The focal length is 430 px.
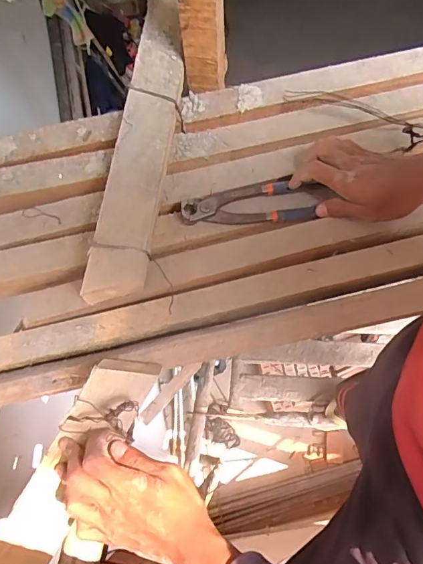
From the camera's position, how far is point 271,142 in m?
0.52

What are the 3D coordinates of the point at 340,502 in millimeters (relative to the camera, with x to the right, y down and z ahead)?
(778, 1329, 2530)

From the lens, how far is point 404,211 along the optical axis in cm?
43.4

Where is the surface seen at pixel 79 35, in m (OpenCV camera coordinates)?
(-0.596, -1.123, 2.003)

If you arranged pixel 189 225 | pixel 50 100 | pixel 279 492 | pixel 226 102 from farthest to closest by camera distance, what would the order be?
pixel 279 492, pixel 50 100, pixel 226 102, pixel 189 225

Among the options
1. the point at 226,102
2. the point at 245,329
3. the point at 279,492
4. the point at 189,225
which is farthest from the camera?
the point at 279,492

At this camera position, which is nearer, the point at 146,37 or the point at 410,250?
the point at 410,250

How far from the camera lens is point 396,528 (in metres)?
0.40

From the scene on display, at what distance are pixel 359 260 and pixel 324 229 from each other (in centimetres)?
5.1

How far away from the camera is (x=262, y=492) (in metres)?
2.60

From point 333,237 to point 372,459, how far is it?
247 mm

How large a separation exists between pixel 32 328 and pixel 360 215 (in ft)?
1.21

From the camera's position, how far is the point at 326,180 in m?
0.45

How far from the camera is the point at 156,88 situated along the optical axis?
1.644 ft

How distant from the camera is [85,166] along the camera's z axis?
0.50 metres

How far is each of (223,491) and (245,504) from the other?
15.5cm

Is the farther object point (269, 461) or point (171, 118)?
point (269, 461)

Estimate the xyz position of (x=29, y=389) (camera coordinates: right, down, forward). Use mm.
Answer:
(-180, 107, 432)

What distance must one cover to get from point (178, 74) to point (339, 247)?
10.78 inches

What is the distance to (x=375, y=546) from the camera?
1.305ft

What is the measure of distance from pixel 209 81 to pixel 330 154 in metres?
0.19

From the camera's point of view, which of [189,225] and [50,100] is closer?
[189,225]

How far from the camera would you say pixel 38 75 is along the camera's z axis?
159.5cm
